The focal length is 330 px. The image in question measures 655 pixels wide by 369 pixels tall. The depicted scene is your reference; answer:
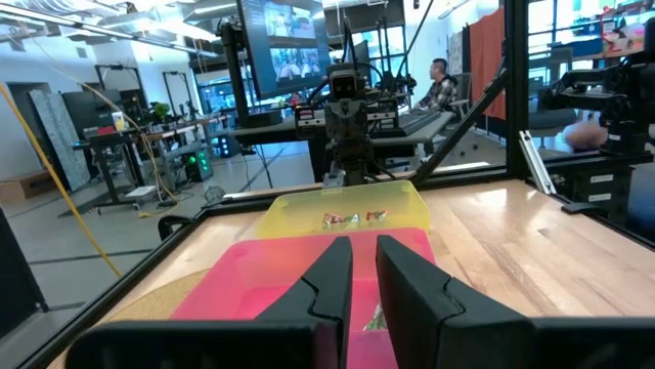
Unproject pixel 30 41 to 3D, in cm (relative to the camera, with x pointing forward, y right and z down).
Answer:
(461.5, -421.5, -206.0)

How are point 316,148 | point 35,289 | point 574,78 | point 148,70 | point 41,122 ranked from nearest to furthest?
1. point 574,78
2. point 316,148
3. point 35,289
4. point 41,122
5. point 148,70

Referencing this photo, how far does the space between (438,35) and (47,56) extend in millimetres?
5581

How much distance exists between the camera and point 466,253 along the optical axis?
45.3cm

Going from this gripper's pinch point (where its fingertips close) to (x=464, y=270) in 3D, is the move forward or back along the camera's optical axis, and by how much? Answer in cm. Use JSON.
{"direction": "forward", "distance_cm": 30.7}

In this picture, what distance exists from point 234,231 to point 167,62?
18.094 feet

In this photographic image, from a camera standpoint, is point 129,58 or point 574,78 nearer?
point 574,78

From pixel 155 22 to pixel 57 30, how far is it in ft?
4.391

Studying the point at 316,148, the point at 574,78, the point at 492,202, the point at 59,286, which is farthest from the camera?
the point at 59,286

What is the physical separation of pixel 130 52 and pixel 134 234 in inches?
130.05

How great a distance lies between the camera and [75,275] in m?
2.633

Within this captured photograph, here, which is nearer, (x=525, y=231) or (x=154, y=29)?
(x=525, y=231)

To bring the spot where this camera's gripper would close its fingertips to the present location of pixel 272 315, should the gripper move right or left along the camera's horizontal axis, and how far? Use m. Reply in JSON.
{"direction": "left", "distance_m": 0.020}

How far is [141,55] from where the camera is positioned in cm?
506.6

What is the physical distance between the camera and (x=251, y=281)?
1.431ft

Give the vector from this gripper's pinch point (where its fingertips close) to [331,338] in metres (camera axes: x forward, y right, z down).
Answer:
(-0.061, -0.010, 0.003)

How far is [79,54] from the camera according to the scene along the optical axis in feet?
15.983

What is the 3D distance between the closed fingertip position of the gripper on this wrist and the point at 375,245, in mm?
316

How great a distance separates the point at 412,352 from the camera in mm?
73

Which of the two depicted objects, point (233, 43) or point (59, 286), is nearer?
point (233, 43)

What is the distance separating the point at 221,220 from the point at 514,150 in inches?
25.81

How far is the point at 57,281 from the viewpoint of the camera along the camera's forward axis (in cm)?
257.6

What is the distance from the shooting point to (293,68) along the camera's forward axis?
1.351 metres

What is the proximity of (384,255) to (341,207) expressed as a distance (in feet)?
1.709

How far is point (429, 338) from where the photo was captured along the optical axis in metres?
0.063

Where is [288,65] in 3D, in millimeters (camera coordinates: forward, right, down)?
(1321, -169, -492)

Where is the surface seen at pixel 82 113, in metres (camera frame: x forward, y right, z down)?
(4.384, -3.316, -1.003)
